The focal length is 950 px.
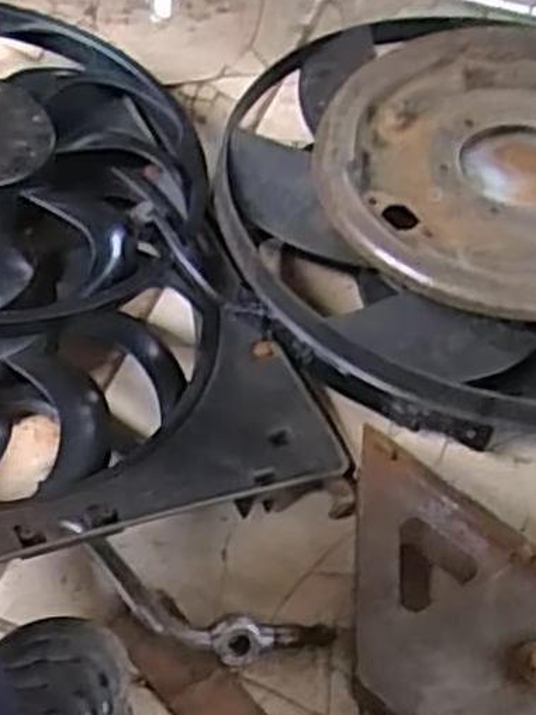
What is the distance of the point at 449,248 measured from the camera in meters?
0.679

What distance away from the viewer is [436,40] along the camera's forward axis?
0.789 m

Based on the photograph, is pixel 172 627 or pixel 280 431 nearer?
pixel 172 627

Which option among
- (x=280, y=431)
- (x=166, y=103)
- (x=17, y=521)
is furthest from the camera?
(x=166, y=103)

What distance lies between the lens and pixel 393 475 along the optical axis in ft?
2.011

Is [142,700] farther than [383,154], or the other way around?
[383,154]

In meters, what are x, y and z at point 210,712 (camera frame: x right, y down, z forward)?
(-0.037, 0.231, 0.592)

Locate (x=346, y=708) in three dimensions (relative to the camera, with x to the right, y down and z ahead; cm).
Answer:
(5.2, 23.0, 60.2)

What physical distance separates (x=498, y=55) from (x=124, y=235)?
1.044ft

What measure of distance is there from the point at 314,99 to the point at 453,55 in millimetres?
113

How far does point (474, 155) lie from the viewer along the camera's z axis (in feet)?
2.434

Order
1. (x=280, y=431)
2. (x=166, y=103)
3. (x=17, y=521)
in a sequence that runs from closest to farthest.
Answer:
(x=17, y=521), (x=280, y=431), (x=166, y=103)

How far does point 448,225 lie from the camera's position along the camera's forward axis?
2.257 feet

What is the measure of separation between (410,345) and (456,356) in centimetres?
3.3

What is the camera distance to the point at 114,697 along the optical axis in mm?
556

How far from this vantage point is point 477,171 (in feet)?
2.400

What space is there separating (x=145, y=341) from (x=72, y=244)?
97mm

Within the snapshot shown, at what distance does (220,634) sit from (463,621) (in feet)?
0.498

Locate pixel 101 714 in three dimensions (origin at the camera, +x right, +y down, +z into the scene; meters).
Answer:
(-0.101, 0.216, 0.548)

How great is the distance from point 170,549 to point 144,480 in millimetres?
71

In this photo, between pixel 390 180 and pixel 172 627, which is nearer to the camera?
pixel 172 627

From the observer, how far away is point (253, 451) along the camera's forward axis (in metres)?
0.659

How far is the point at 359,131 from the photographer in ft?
2.418
